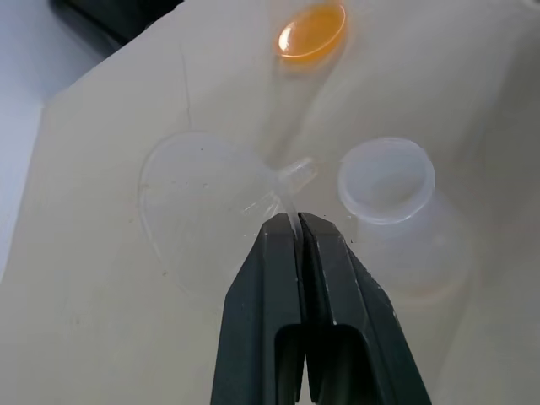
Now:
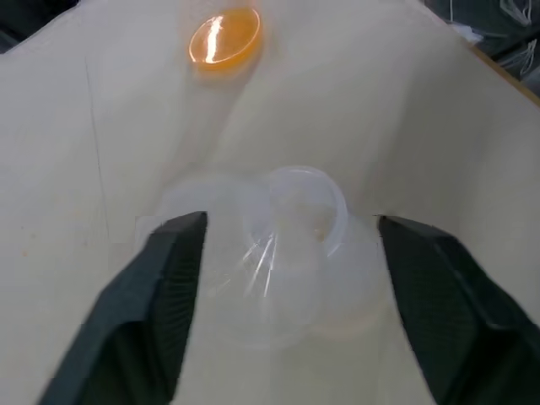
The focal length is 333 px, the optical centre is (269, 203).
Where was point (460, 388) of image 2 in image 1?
on the gripper
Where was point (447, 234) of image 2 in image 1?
on the gripper
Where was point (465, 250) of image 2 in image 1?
on the gripper
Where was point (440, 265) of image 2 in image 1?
on the gripper
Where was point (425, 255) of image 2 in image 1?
on the gripper
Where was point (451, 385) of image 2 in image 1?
on the gripper
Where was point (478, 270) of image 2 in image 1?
on the gripper
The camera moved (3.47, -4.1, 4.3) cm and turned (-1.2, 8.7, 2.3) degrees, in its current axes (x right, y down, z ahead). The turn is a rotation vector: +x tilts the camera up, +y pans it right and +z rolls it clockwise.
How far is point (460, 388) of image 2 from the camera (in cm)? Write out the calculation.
Match in image 1: it moves with the camera, so can't triangulate
Estimated depth ≈ 6.6 cm
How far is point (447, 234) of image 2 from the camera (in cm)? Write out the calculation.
Match in image 1: it moves with the camera, so can't triangulate
Estimated depth ≈ 7.8 cm
